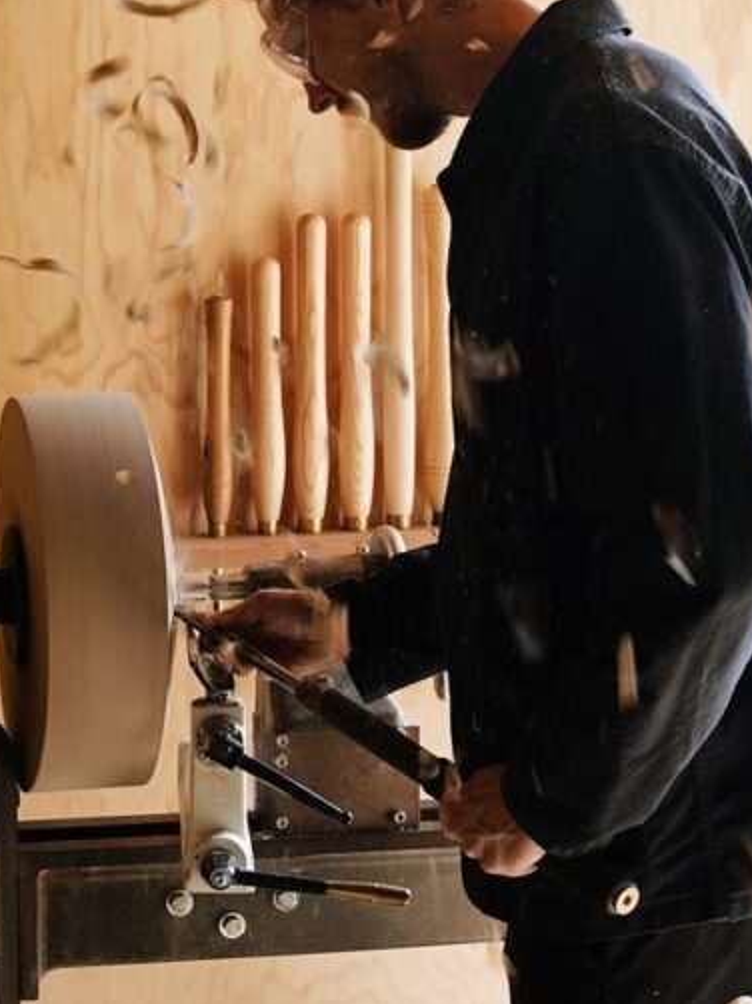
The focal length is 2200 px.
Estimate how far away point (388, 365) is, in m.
2.691
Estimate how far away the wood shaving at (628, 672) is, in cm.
161.4
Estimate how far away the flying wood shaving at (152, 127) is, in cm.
266.6
